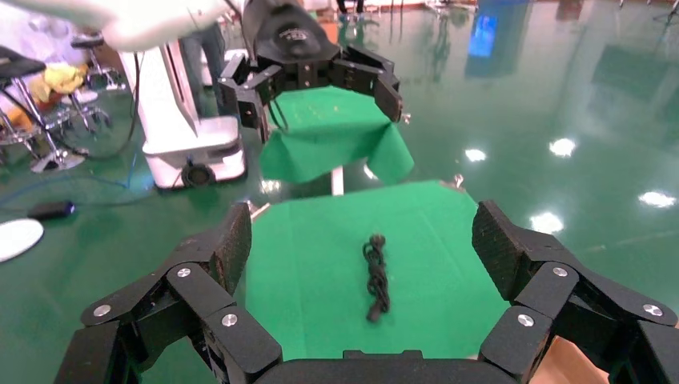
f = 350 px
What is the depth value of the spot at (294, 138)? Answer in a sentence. The spot at (294, 138) sits 62.7 cm from the camera.
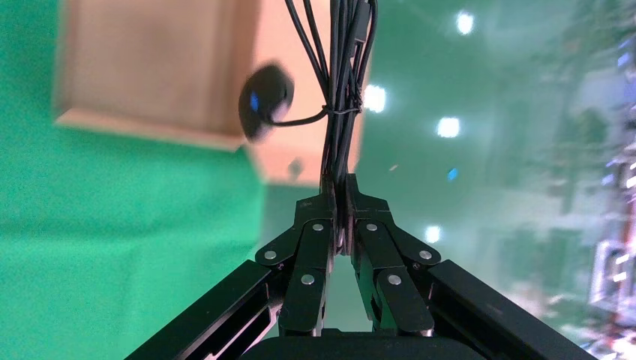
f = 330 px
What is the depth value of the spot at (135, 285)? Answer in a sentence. The spot at (135, 285) sits 37.0 cm from the camera.
